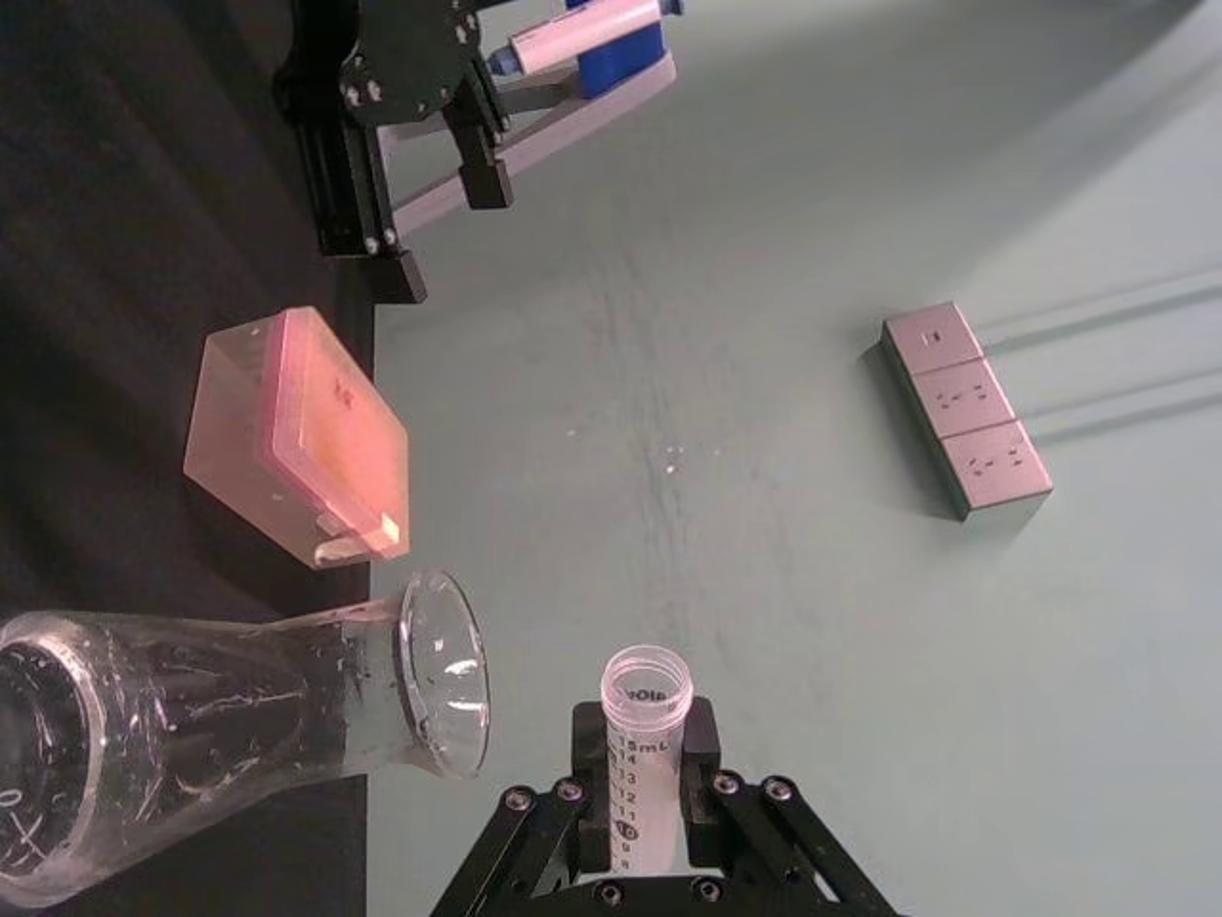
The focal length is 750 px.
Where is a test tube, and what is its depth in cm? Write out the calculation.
Position in the image: (646, 679)
Edge pixels: (610, 759), (680, 759)
Apparent size = 680 − 610 = 70 px
True size ≈ 1.4 cm
Distance = focal length × true size / apparent size = 750 × 1.4 / 70 = 15.0 cm
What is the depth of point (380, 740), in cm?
14.5
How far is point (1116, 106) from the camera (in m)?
1.02
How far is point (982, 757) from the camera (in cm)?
67.5
